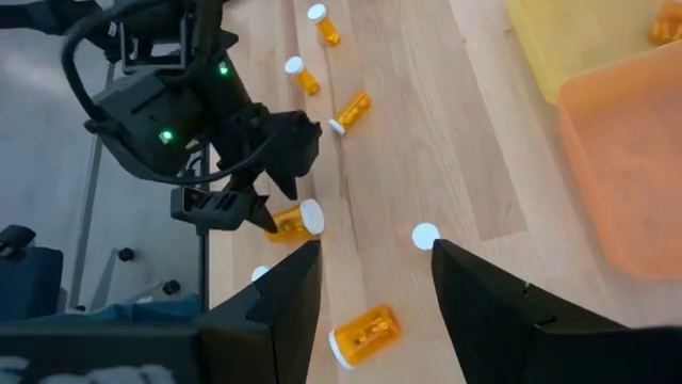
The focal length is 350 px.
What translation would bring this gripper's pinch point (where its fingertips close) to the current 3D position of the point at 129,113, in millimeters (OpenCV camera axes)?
(-163, -76, 136)

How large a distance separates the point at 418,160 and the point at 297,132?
164mm

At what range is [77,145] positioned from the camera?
2.25 meters

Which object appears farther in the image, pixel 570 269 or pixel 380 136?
pixel 380 136

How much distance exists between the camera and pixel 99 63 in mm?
2495

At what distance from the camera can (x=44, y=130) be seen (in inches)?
96.93

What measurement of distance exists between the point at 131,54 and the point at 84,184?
2292 mm

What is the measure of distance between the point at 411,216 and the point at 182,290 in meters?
1.47

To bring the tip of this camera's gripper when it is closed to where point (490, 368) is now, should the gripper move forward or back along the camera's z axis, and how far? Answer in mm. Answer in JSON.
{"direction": "back", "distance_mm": 38}

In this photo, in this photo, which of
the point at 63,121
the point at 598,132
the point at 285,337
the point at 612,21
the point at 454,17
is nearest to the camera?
the point at 285,337

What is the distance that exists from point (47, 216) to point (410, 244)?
259.1 cm

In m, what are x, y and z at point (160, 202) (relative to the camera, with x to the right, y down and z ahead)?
(-0.954, 0.043, 1.793)

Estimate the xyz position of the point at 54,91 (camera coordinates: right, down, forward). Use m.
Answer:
(-2.174, -0.777, 2.572)

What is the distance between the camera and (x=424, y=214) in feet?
1.31

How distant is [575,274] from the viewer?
32.6cm

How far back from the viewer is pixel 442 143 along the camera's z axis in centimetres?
41.7

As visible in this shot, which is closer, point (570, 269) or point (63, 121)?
point (570, 269)

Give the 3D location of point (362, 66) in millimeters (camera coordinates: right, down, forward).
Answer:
(30, -185, 499)

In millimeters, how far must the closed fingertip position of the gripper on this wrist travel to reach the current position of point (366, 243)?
312

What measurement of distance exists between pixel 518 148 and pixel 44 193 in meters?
2.83

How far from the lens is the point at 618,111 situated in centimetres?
35.1

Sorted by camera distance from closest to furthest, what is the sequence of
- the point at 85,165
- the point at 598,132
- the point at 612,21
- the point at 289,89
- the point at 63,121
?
1. the point at 598,132
2. the point at 612,21
3. the point at 289,89
4. the point at 85,165
5. the point at 63,121

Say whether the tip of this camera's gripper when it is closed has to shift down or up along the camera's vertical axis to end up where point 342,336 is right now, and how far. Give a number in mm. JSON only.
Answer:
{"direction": "down", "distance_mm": 137}

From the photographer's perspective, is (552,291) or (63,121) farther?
(63,121)

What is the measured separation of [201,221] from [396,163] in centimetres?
23.7

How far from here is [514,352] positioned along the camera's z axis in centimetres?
6.3

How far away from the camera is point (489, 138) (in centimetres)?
39.6
